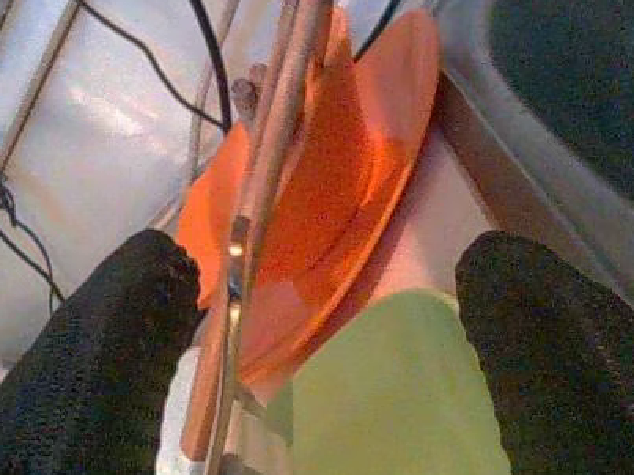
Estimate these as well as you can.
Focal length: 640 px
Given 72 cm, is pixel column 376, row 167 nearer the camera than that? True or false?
true
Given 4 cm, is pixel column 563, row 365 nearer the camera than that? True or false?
false
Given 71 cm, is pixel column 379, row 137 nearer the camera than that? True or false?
true
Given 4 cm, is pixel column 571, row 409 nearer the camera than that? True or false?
false
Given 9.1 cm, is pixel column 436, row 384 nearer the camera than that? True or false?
false
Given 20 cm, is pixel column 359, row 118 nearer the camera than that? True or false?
false
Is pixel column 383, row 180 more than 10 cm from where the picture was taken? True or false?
true
